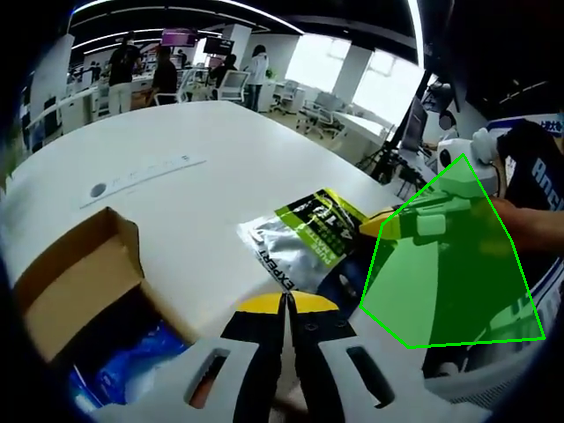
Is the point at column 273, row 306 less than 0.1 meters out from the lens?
Yes

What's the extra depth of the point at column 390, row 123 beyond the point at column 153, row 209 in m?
Approximately 3.49 meters

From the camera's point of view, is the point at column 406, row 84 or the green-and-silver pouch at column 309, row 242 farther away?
The point at column 406, row 84

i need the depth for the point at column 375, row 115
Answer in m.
Approximately 3.82 meters

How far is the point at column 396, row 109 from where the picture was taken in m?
Approximately 3.49 meters

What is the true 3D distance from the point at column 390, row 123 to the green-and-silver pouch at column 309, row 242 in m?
Approximately 4.82 meters

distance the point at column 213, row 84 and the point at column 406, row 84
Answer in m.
Approximately 4.23 meters

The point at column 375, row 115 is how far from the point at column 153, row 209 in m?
Approximately 4.89 meters

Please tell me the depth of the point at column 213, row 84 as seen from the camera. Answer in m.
Approximately 2.29 meters

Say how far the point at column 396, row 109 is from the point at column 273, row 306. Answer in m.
Approximately 4.97 meters

